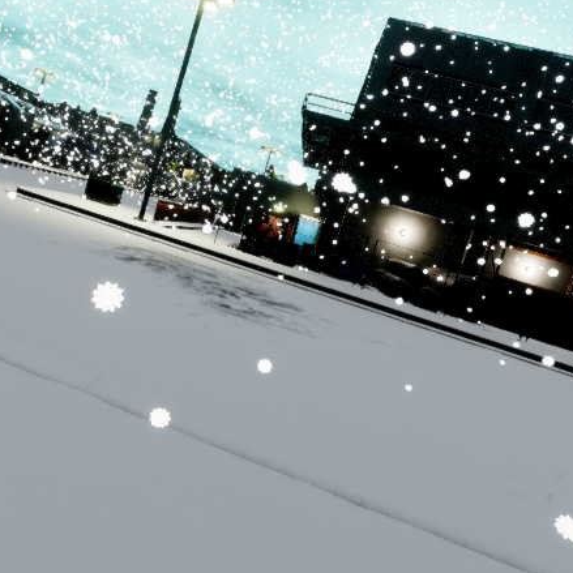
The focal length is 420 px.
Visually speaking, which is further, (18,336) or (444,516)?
(18,336)

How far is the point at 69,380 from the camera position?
118 inches

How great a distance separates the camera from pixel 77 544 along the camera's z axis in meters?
1.85

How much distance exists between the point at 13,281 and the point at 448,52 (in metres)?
26.3

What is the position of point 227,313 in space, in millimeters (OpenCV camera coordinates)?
(-1115, 475, 7718)

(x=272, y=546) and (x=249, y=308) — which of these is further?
(x=249, y=308)

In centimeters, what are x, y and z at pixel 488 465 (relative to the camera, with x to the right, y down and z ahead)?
(214, 189, 512)

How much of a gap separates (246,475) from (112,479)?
0.84 meters

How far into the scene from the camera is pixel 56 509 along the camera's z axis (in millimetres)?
1972

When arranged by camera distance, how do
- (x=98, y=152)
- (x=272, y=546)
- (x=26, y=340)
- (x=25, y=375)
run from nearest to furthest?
(x=272, y=546) < (x=25, y=375) < (x=26, y=340) < (x=98, y=152)

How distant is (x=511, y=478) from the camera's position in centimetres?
498

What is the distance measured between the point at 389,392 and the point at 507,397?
136 inches

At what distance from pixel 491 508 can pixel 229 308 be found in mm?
5118

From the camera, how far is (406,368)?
8207 millimetres

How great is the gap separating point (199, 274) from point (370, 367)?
5070mm

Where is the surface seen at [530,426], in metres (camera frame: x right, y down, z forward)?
(3.66, 2.07, 7.25)

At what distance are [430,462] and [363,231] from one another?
21.7 metres

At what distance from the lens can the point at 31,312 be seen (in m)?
4.65

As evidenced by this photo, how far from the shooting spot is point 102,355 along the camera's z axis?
425cm

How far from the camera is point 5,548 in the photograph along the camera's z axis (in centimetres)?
171

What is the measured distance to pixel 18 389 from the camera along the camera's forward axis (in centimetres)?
271

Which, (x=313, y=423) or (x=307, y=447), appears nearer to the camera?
(x=307, y=447)

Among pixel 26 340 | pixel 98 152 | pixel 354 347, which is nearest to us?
pixel 26 340
